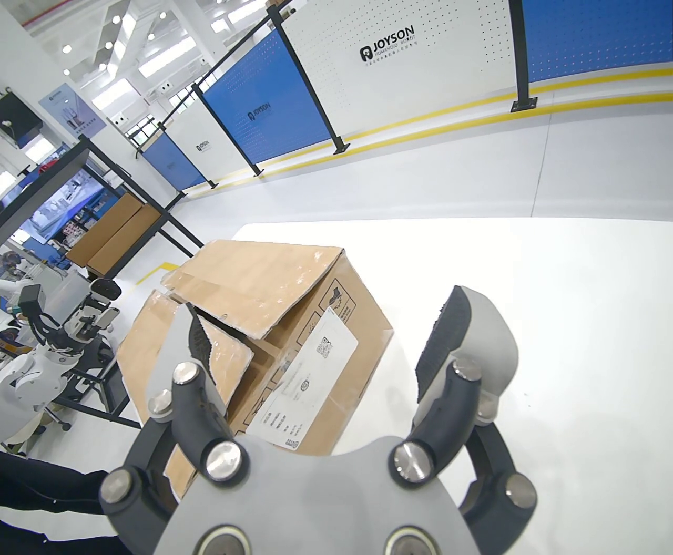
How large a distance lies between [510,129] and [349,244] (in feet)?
5.338

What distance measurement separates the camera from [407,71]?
5.617 ft

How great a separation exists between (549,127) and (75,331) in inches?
83.07

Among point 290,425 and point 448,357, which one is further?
point 290,425

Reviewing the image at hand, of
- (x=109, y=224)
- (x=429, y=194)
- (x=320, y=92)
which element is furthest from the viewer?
(x=320, y=92)

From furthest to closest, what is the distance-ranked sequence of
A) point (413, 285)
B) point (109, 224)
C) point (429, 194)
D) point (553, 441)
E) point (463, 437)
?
point (429, 194)
point (109, 224)
point (413, 285)
point (553, 441)
point (463, 437)

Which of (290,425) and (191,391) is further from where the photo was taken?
(290,425)

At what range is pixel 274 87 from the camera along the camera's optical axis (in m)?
2.266

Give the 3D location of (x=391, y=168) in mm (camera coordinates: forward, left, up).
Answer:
(1846, -458, 796)

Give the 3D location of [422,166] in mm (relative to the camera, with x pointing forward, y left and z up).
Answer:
(1663, -622, 733)

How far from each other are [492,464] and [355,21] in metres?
2.336

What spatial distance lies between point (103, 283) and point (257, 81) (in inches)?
100.27

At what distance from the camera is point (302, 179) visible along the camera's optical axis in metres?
2.563

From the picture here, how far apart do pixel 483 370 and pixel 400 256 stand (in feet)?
1.214

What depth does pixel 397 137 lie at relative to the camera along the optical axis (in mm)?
2046

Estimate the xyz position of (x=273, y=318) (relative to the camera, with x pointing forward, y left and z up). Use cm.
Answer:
(22.7, 4.9, -3.7)

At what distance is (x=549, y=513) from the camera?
183 millimetres

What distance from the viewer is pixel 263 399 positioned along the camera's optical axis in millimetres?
218

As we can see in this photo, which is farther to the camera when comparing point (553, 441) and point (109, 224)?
point (109, 224)

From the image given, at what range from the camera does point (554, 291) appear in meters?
0.280

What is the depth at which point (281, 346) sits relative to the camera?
0.743 feet

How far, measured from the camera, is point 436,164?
1.593 metres

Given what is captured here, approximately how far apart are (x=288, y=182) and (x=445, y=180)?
1725 millimetres
